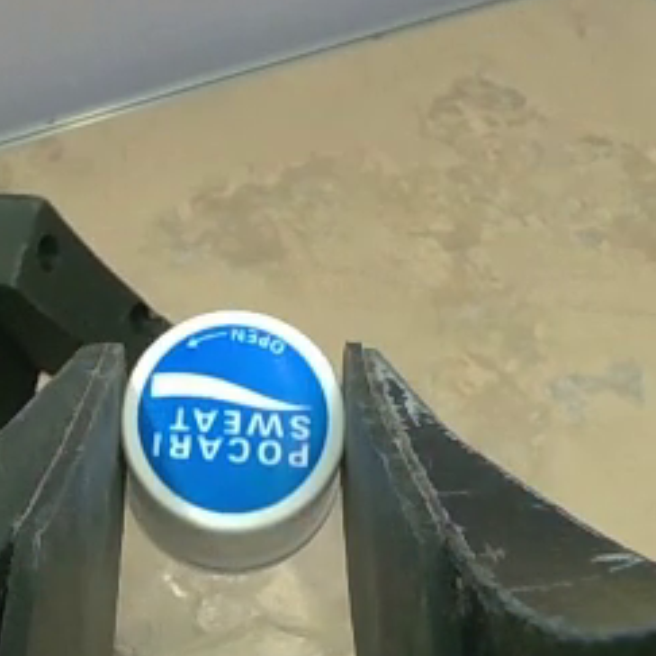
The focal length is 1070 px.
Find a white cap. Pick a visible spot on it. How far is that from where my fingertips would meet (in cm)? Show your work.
Where the fingertips would meet: pixel (235, 371), depth ≈ 14.9 cm
White cap: pixel (233, 414), depth ≈ 13.5 cm
Ahead = object depth - fingertip depth = 13.5 - 14.9 = -1.4 cm
Right of the fingertips ≈ 0.0 cm
Down from the fingertips ≈ 0.4 cm
Total distance = sqrt(ahead^2 + right^2 + down^2) = sqrt((-1.4)^2 + 0.0^2 + 0.4^2) = 1.5 cm
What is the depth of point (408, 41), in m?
0.834
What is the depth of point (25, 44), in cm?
79.2
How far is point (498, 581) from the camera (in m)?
0.068
